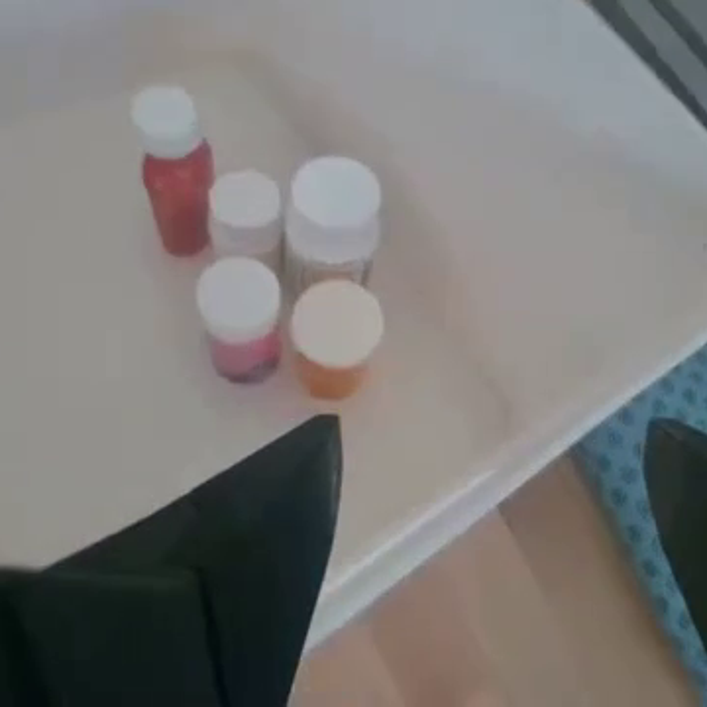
Query: Determine whether the red bottle at column 163, row 110 is narrower than 0.08 m. Return JSON.
Result: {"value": true}
Query: I need the width of the white bottle at column 332, row 205. Report lengths in m. Return JSON.
Result: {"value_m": 0.048}
Query: Longest visible extent of the red bottle at column 163, row 110? Report lengths in m. Return JSON.
Result: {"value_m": 0.089}
Query: Compute the depth of the white bottle at column 332, row 205 in camera coordinates. Report lengths in m. Return JSON.
Result: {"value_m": 0.309}
